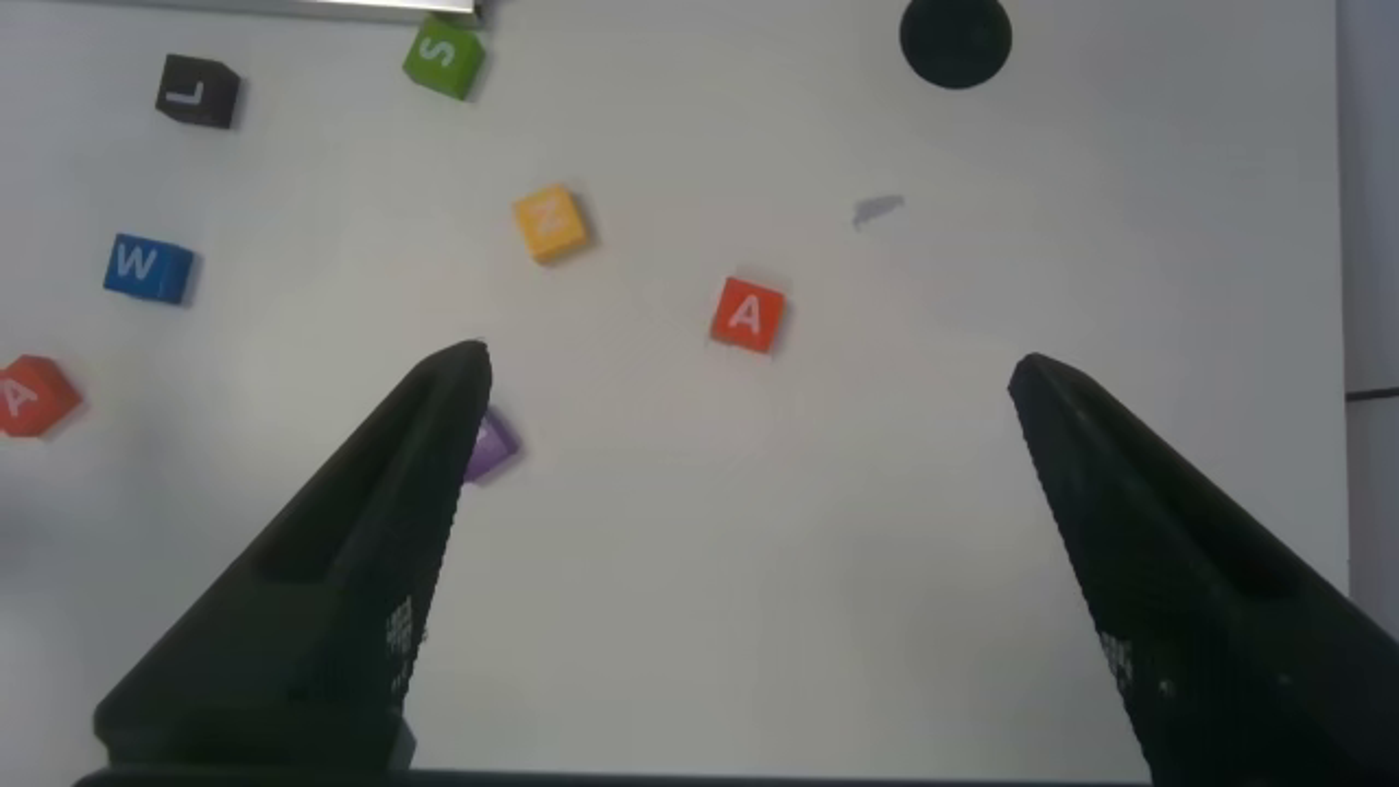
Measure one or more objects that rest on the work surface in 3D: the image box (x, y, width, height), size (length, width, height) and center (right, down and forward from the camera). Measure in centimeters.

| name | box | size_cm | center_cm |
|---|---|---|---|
| blue letter cube | [105, 234, 90, 70] | [3.3, 2.9, 1.6] | [-27.7, -6.2, 35.4] |
| black letter cube | [155, 55, 85, 74] | [3.1, 3.1, 1.7] | [-25.6, -15.3, 36.1] |

